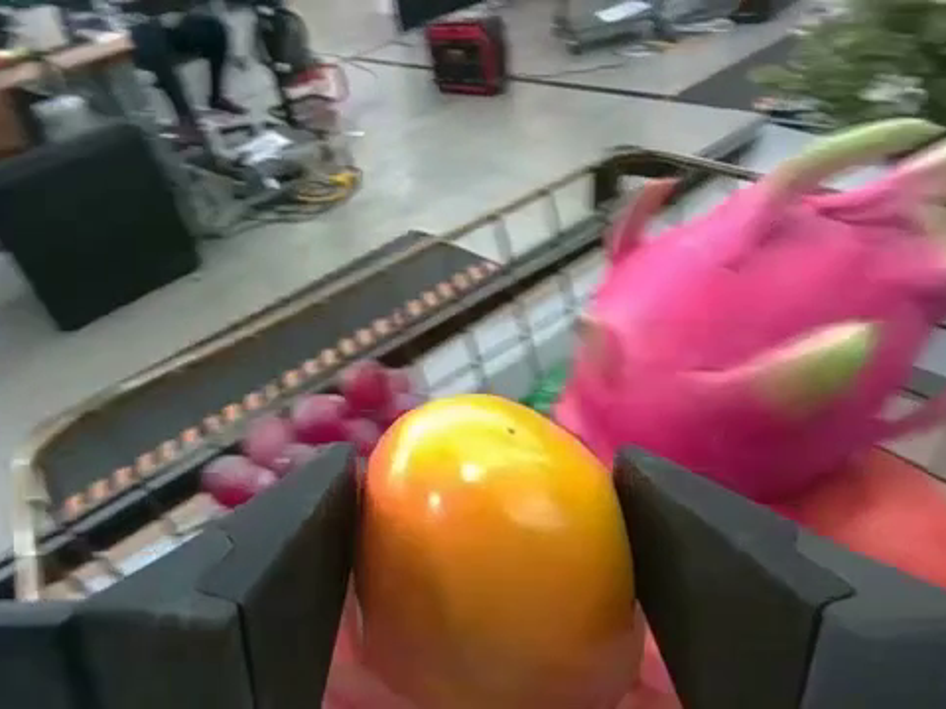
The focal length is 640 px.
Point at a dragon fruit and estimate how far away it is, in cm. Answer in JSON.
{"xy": [763, 316], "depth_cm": 16.3}
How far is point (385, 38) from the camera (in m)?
4.550
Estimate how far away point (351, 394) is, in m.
0.244
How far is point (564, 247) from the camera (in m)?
0.462
